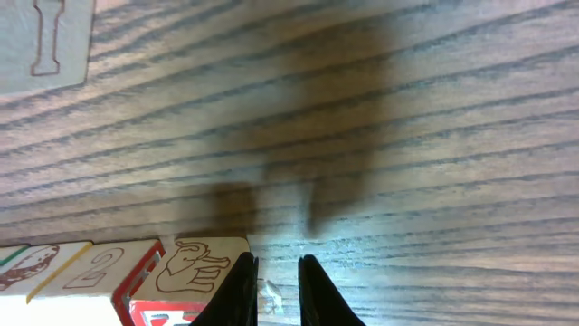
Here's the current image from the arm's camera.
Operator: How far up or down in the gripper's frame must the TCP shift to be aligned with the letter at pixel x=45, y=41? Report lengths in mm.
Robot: up 68
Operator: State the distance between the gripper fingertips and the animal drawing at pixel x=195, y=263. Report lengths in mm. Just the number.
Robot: 30
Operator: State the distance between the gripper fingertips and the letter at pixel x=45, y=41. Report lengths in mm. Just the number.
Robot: 92
